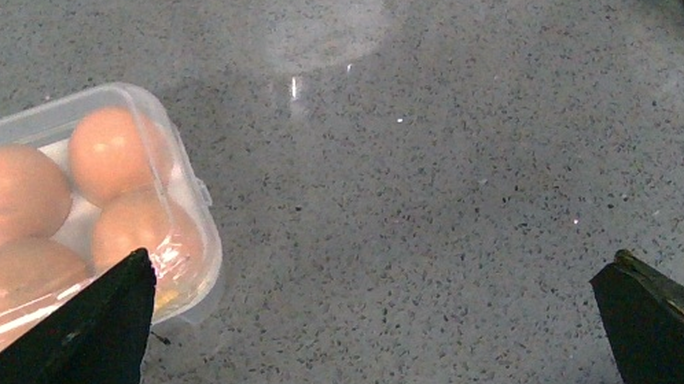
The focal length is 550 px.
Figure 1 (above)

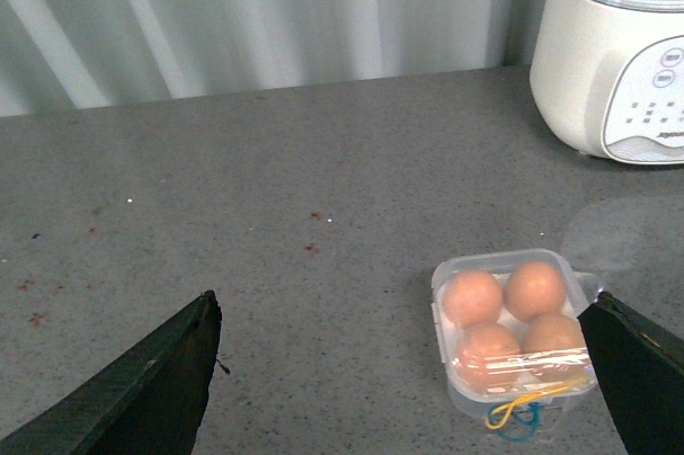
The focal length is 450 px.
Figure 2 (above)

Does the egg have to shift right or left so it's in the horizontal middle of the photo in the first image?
right
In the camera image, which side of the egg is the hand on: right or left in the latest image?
left
